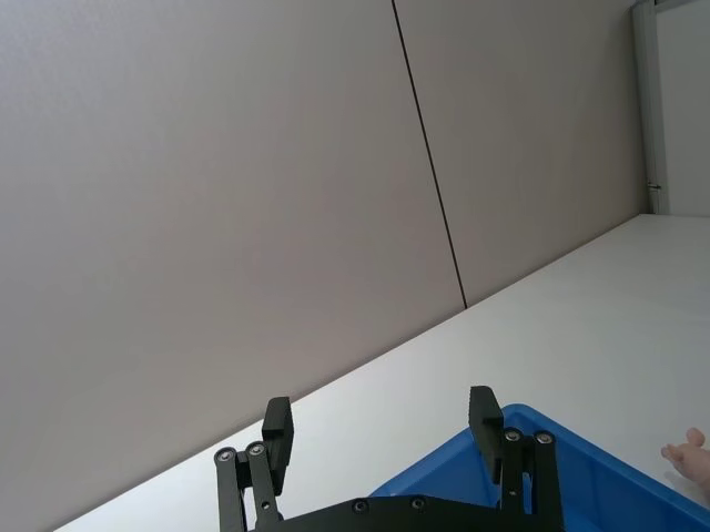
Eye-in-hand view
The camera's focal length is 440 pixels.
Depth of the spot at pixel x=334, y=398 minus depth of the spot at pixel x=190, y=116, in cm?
about 6.9cm
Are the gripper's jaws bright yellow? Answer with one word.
No
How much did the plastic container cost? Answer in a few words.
Can't tell from the photo.
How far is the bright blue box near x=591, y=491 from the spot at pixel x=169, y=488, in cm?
about 39.8cm
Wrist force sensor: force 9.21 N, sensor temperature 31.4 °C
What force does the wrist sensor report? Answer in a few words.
9.21 N
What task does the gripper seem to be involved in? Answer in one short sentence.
It seems to be moving things into or out of a blue bin.
